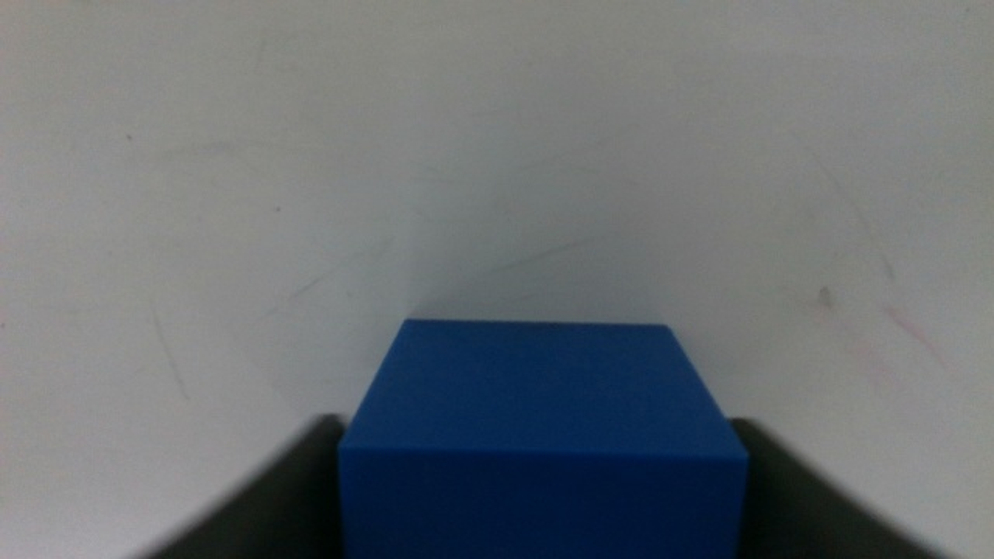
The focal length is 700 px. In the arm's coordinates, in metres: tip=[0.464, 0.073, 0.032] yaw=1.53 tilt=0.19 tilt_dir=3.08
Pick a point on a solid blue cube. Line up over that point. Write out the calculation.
Solid blue cube: at (539, 444)
Going straight down, the gripper lands at: (530, 472)
Error right in the image ≈ 0.000 m
Error up in the image ≈ 0.016 m
Image right, in the arm's axes = (cos(yaw), sin(yaw)) = (cos(1.53), sin(1.53)) = (0.041, 0.999)
Image up, in the arm's axes = (-sin(yaw), cos(yaw)) = (-0.999, 0.041)
Move = error right * image right + error up * image up = 0.000 * (0.041, 0.999) + 0.016 * (-0.999, 0.041) = (-0.016, 0.001) m
New position = tip + move = (0.464, 0.073) + (-0.016, 0.001) = (0.448, 0.074) m
Distance to move = sqrt((-0.016)^2 + 0.001^2) = 0.016 m
Already lined up (within 0.02 m)? 0.016 < 0.02, so yes
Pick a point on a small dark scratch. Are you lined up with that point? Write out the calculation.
Small dark scratch: at (171, 357)
Going straight down, the gripper lands at: (530, 472)
Error right in the image ≈ -0.071 m
Error up in the image ≈ 0.014 m
Image right, in the arm's axes = (cos(yaw), sin(yaw)) = (cos(1.53), sin(1.53)) = (0.041, 0.999)
Image up, in the arm's axes = (-sin(yaw), cos(yaw)) = (-0.999, 0.041)
Move = error right * image right + error up * image up = -0.071 * (0.041, 0.999) + 0.014 * (-0.999, 0.041) = (-0.017, -0.070) m
New position = tip + move = (0.464, 0.073) + (-0.017, -0.070) = (0.447, 0.003) m
Distance to move = sqrt((-0.017)^2 + (-0.070)^2) = 0.072 m
Lined up (within 0.02 m)? 0.072 >= 0.02, so no
